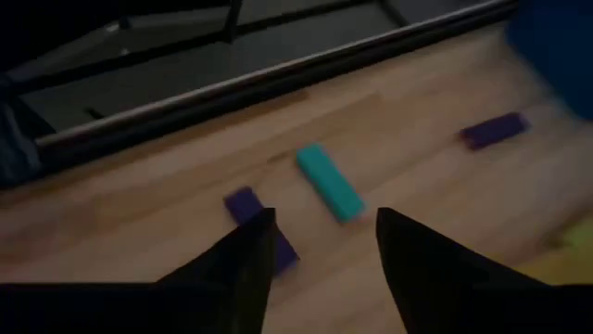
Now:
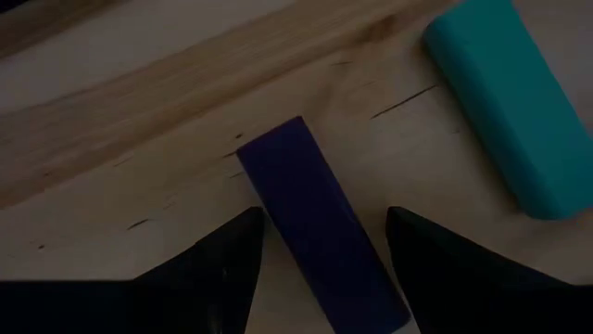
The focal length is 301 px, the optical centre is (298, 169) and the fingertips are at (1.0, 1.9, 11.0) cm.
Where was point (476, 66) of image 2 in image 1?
[312, 169]
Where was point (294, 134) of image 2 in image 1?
[248, 191]
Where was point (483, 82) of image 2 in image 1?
[315, 174]
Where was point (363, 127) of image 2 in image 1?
[276, 192]
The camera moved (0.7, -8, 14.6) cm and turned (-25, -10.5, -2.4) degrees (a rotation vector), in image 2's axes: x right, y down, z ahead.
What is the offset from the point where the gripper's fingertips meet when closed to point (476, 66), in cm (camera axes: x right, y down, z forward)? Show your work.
Same point in image 1: (312, 169)
Lens distortion: small
Corrected for the turn = (312, 169) rotated by (25, 10.5, 2.4) degrees = (377, 28)
Parallax in x = 377 - 476 = -99 px
Pixels from centre = 377 - 298 = 79 px
Depth = (focal length * move right - pixels from centre * move ahead) / parallax = (301 * 0.7 - 79 * 14.6) / (-99) = (210.7 - 1153.4) / (-99) = -942.7 / (-99) = 9.5 cm
Right of the camera = (x - centre x) * depth / focal length = (476 - 298) * 9.5 / 301 = 5.6 cm
Down from the camera = (y - centre y) * depth / focal length = (66 - 169) * 9.5 / 301 = -3.3 cm
Offset = (right, down, depth) - fingertips = (5.6, -3.3, 9.5) - (1.0, 1.9, 11.0) = (4.6, -5.2, -1.5) cm
Between the fingers? no
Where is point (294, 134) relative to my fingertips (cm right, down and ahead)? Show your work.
Same point in image 1: (248, 191)
Lens distortion: small
Corrected for the turn = (248, 191) rotated by (25, 10.5, 2.4) degrees = (305, 54)
Parallax in y = 54 - 134 = -80 px
Pixels from centre = 54 - 169 = -115 px
Depth = (focal length * move down - pixels from centre * move ahead) / parallax = (301 * (-8) - (-115) * 14.6) / (-80) = (-2408 - (-1679)) / (-80) = -729 / (-80) = 9.1 cm
Right of the camera = (x - centre x) * depth / focal length = (294 - 298) * 9.1 / 301 = -0.1 cm
Down from the camera = (y - centre y) * depth / focal length = (134 - 169) * 9.1 / 301 = -1.1 cm
Offset = (right, down, depth) - fingertips = (-0.1, -1.1, 9.1) - (1.0, 1.9, 11.0) = (-1.1, -3.0, -1.9) cm
Between the fingers? no
